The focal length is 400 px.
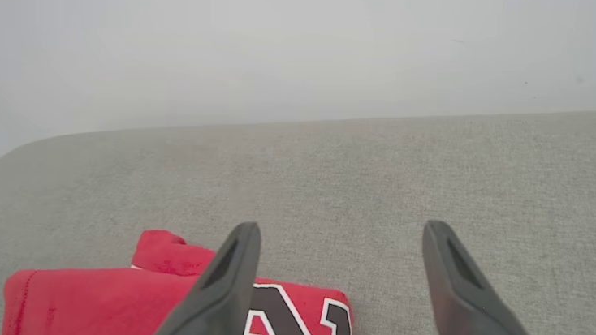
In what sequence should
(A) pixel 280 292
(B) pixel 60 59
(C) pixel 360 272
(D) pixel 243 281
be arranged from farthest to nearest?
(B) pixel 60 59, (C) pixel 360 272, (A) pixel 280 292, (D) pixel 243 281

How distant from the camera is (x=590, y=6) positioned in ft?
1.45

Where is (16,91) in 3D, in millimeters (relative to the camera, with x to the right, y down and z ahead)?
(-559, -152, 834)

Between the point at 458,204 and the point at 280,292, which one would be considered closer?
the point at 280,292

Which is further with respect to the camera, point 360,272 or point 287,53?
point 287,53

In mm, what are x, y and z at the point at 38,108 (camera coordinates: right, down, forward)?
(-525, -121, 851)

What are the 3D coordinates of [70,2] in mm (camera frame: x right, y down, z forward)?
(-359, -262, 656)

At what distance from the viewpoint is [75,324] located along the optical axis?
0.795 ft

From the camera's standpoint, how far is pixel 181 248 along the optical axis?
29.9 centimetres

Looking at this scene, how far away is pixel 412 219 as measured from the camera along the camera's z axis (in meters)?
0.31

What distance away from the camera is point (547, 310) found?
229 millimetres

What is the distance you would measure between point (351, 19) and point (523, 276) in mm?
410

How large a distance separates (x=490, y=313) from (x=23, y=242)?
486 millimetres

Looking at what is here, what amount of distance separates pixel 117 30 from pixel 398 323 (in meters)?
0.63

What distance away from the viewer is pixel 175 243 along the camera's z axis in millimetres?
305

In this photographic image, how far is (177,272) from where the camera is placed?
11.21 inches

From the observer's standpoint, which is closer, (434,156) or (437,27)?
(434,156)

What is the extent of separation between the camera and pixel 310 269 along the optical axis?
29.6 cm

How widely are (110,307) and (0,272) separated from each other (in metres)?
0.25

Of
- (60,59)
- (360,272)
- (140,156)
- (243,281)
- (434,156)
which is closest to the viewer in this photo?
(243,281)

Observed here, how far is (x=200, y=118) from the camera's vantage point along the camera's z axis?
2.420ft

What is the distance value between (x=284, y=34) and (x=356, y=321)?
0.45 meters

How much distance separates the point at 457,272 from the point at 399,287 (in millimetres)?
192
